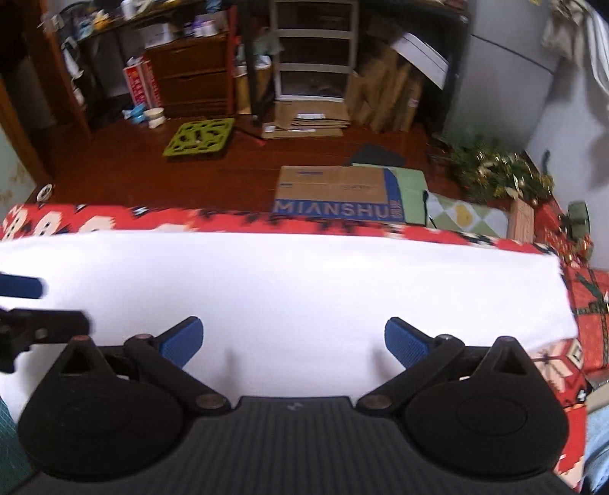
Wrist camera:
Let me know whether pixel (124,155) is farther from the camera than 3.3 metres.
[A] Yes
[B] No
[B] No

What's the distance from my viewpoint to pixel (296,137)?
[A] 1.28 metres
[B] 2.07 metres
[A] 1.28 metres

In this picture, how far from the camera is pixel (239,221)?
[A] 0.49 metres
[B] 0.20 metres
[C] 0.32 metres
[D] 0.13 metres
[C] 0.32 metres

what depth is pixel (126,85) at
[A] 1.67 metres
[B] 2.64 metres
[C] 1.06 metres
[A] 1.67 metres

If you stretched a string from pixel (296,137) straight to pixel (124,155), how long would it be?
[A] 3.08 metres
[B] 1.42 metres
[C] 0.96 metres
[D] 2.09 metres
[C] 0.96 metres

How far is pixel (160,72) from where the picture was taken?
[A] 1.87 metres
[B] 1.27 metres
[B] 1.27 metres

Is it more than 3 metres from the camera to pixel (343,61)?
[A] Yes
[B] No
[B] No

